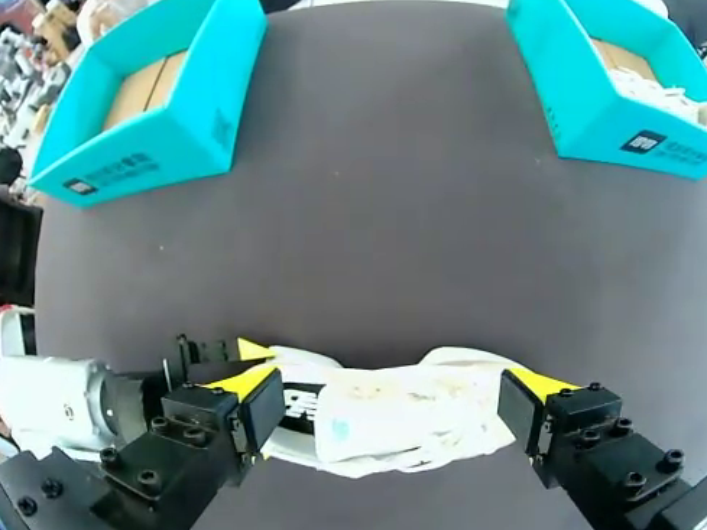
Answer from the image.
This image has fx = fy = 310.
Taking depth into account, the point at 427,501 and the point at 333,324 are 0.236 m apart.
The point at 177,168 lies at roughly 0.317 m from the camera.
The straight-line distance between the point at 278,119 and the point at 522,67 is 0.354 m.
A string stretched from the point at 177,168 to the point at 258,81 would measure 0.170 m.
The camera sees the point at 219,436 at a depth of 0.066 m.
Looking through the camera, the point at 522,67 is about 0.323 m away.
